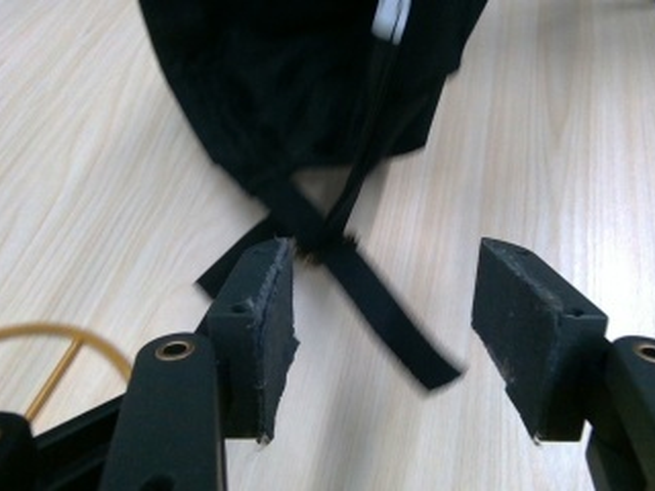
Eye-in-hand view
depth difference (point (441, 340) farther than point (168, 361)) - 13.5 centimeters
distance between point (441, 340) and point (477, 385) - 2.5 centimeters
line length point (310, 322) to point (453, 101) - 17.1 centimeters
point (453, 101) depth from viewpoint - 28.1 centimeters
